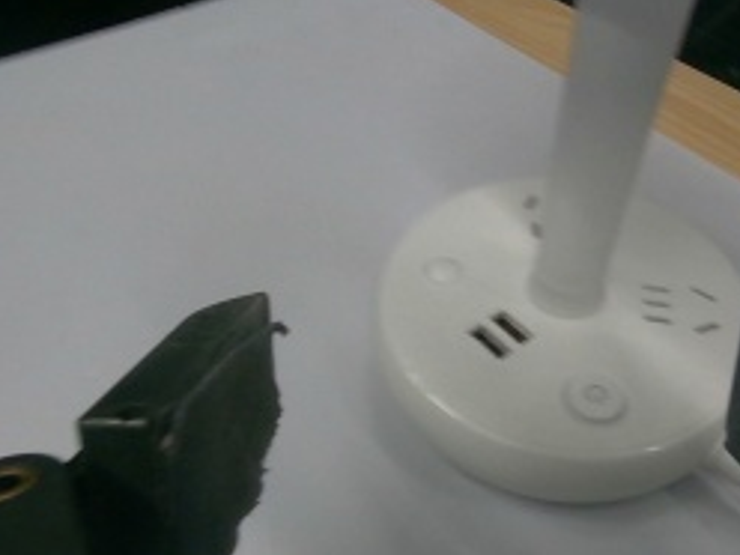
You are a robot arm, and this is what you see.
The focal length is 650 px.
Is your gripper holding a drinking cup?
No, there is no cup in the gripper.

How far would I have to move to get from the white stem at pixel (613, 123) to the point at (481, 117) in a straight line?
18.2 centimetres

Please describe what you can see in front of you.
A round white base with sockets, two USB ports and a button stands on a pale surface, with a white post rising from it. A dark gripper finger with a ragged edge reaches in from the lower left. Strips of light wood show at the upper right, and the top left corner is dark.

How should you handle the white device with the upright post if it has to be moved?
Gently, minding its attached cable.

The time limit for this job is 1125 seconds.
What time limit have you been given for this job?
The time limit is 1125 seconds.

